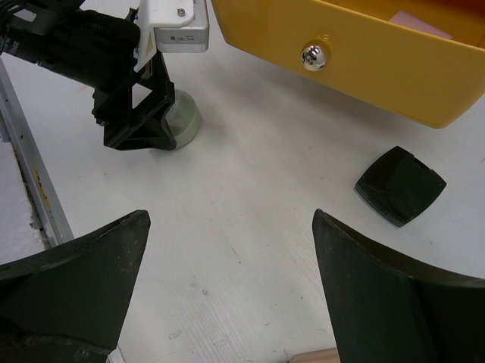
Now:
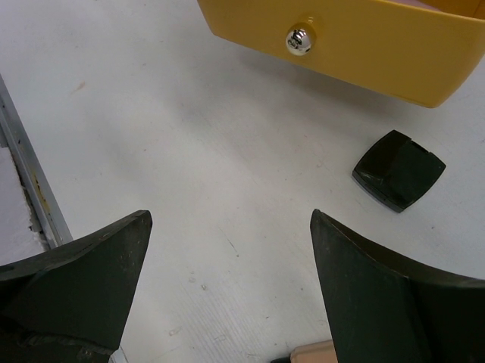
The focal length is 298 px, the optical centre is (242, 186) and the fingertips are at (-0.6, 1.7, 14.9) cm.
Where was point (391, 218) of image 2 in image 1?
[391, 232]
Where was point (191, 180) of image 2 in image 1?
[195, 184]
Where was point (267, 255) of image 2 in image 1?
[269, 263]
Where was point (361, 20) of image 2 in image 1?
[376, 42]
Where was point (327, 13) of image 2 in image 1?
[343, 32]
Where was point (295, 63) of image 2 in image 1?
[308, 77]
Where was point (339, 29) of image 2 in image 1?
[353, 49]
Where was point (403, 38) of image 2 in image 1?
[416, 63]
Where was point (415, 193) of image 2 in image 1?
[415, 209]
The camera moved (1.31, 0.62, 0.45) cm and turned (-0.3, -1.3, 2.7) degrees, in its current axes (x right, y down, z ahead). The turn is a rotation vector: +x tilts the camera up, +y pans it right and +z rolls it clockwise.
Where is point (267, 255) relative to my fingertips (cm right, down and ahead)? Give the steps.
Same point in image 1: (269, 263)
Lens distortion: small
Without the rotation = (269, 263) rotated by (0.3, 1.3, -2.7) degrees = (279, 260)
Shift in x = 279 - 267 = 12 px
Pixels from centre = 279 - 242 = 37 px
Depth = (focal length · move right - pixels from centre · move ahead) / shift = (298 · 1.31 - 37 · 0.45) / 12 = (390.38 - 16.65) / 12 = 373.73 / 12 = 31.1 cm
Right of the camera = (x - centre x) · depth / focal length = (267 - 242) · 31.1 / 298 = 2.6 cm
Down from the camera = (y - centre y) · depth / focal length = (255 - 186) · 31.1 / 298 = 7.2 cm
Offset = (right, down, depth) - fingertips = (2.6, 7.2, 31.1) - (-0.6, 1.7, 14.9) = (3.2, 5.5, 16.2) cm
Between the fingers? no
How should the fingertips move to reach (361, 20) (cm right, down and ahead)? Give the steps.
Same point in image 1: (376, 42)
Lens distortion: small
Without the rotation = (376, 42) rotated by (0.3, 1.3, -2.7) degrees = (377, 32)
Shift in x = 377 - 361 = 16 px
Pixels from centre = 377 - 242 = 135 px
Depth = (focal length · move right - pixels from centre · move ahead) / shift = (298 · 1.31 - 135 · 0.45) / 16 = (390.38 - 60.75) / 16 = 329.63 / 16 = 20.6 cm
Right of the camera = (x - centre x) · depth / focal length = (361 - 242) · 20.6 / 298 = 8.2 cm
Down from the camera = (y - centre y) · depth / focal length = (20 - 186) · 20.6 / 298 = -11.5 cm
Offset = (right, down, depth) - fingertips = (8.2, -11.5, 20.6) - (-0.6, 1.7, 14.9) = (8.8, -13.2, 5.7) cm
Between the fingers? no
